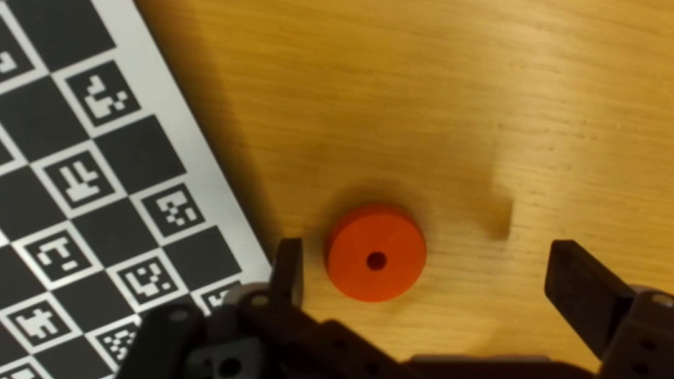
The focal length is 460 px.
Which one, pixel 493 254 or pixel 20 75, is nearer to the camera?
pixel 20 75

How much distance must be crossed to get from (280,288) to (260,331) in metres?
0.020

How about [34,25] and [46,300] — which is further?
[46,300]

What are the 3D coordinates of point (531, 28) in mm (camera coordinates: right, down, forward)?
(65, -53, 152)

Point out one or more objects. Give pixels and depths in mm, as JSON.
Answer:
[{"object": "orange circle", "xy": [375, 258], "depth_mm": 167}]

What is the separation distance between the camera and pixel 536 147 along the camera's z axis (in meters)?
0.166

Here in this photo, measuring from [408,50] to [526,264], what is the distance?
98mm

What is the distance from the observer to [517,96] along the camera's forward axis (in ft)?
0.522

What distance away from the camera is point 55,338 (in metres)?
0.161

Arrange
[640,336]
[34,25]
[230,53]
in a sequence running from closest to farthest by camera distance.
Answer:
[640,336]
[34,25]
[230,53]

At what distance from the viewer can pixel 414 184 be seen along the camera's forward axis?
0.166 meters

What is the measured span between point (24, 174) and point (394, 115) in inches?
4.59

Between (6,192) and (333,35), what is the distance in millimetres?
111

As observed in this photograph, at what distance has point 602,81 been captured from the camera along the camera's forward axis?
161mm

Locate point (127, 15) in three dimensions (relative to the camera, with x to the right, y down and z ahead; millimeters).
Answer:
(-57, -47, 124)

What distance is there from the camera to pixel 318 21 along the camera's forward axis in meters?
0.144

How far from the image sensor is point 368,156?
0.161m

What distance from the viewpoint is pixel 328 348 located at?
0.293 ft
